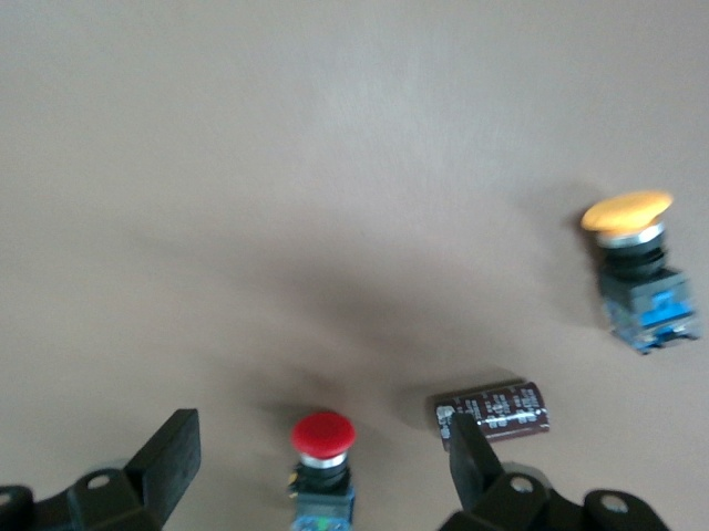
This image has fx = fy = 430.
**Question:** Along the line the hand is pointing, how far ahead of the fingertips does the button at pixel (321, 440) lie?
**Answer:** 3.2 inches

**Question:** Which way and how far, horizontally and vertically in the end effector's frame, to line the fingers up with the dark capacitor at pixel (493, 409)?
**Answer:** 3.5 inches right, 1.3 inches down

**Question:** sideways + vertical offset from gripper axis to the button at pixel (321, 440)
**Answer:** 0.4 inches left, 2.1 inches down

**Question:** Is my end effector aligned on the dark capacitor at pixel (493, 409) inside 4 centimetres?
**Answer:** No

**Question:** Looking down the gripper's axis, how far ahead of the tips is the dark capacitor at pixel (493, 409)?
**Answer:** 3.1 inches

